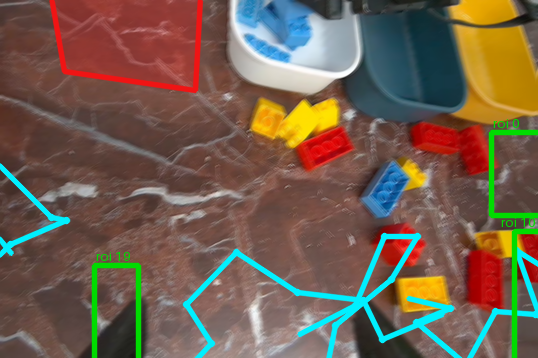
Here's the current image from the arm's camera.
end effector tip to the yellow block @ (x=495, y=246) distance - 44 cm
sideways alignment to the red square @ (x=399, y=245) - Right: 16 cm
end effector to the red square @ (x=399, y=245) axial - 17 cm
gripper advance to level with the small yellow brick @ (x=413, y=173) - 25 cm
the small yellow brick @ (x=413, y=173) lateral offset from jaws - Right: 21 cm
